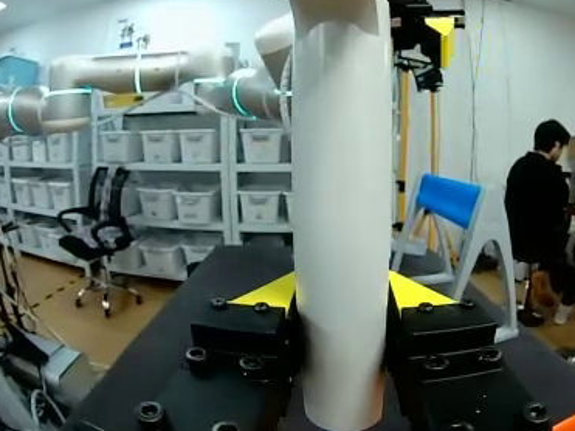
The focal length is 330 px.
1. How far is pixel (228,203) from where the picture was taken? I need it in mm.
Around 2266 mm.
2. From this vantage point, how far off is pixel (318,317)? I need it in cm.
I'd estimate 7.7 cm.
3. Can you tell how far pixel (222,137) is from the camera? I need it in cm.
It's roughly 218.4 cm from the lens.
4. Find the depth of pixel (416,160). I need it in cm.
Somewhere near 255.7 cm.
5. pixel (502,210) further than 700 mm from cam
no
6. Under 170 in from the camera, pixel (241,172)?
yes
